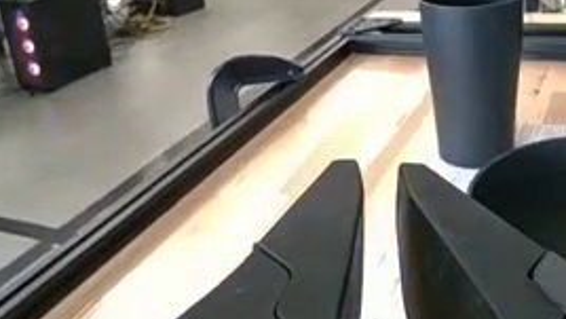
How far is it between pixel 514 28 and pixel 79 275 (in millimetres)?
354

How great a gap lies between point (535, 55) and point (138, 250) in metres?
0.492

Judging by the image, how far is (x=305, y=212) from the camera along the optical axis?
0.086 m

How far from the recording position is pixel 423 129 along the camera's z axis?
626mm

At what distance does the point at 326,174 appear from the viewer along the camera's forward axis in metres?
0.103

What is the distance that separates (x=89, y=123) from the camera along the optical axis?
10.540 feet

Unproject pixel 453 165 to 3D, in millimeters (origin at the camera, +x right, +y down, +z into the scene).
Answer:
(139, 4, 555)

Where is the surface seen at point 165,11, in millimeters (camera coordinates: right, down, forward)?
(-809, -1035, 4739)

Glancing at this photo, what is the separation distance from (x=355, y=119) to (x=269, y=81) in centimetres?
11.3

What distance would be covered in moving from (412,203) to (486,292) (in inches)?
1.00

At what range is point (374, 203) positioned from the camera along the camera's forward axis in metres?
0.522

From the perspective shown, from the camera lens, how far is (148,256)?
1.655ft

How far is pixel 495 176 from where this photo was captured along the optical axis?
37.6 centimetres

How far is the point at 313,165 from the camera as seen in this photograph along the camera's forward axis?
592 mm

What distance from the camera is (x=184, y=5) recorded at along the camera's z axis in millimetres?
4793

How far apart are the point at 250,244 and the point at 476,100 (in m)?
0.200

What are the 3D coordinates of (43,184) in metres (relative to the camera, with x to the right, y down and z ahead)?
(-0.908, 0.089, 2.695)
